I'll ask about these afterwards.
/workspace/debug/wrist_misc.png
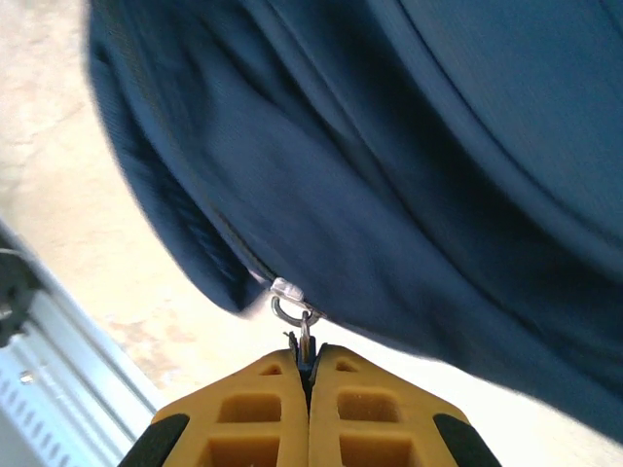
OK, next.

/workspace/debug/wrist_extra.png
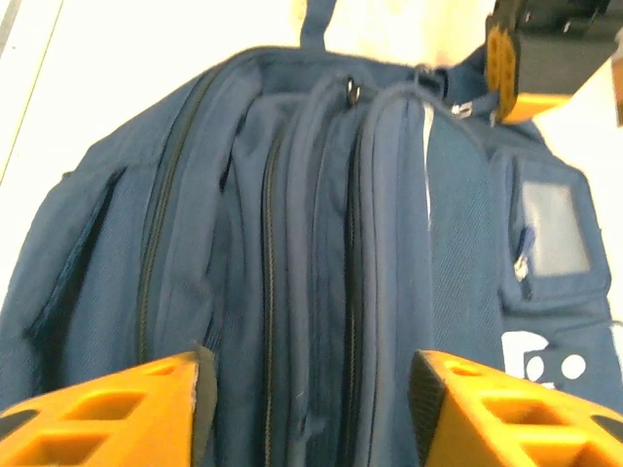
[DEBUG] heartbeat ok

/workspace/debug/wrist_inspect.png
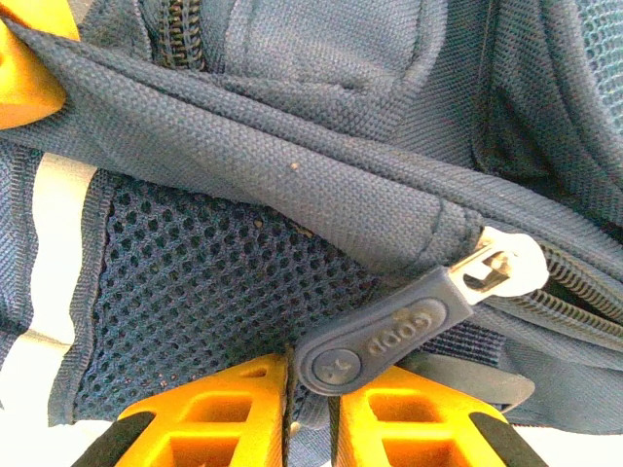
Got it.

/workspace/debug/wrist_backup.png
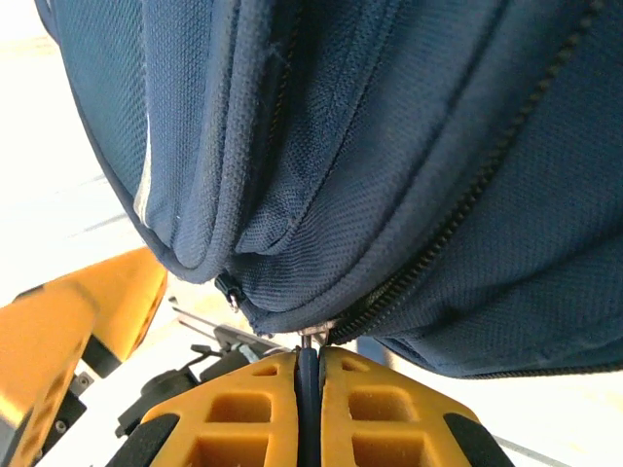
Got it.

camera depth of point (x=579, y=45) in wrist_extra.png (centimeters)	20
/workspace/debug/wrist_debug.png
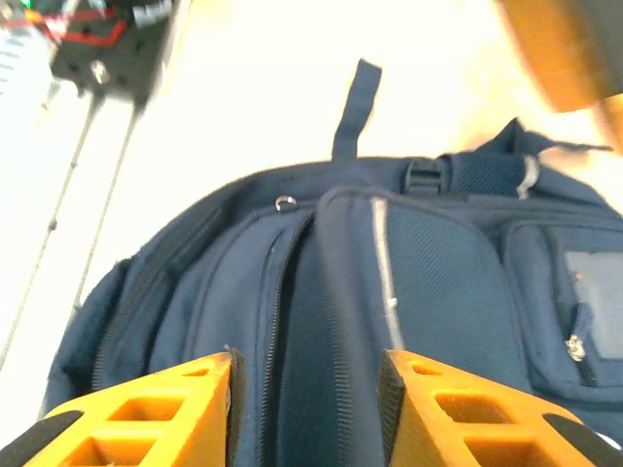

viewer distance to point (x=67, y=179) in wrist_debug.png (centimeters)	27
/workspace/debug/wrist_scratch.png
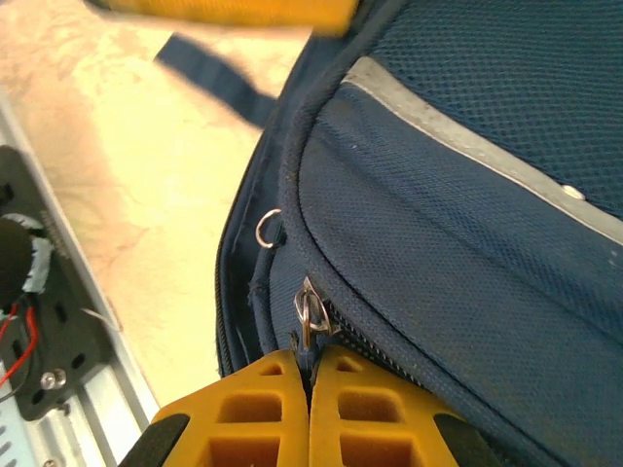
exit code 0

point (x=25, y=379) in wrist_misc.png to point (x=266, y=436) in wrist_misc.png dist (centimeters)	31
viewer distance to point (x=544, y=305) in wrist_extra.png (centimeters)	27
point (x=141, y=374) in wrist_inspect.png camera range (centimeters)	9
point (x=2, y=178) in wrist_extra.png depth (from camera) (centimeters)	17
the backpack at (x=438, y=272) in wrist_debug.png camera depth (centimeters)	20
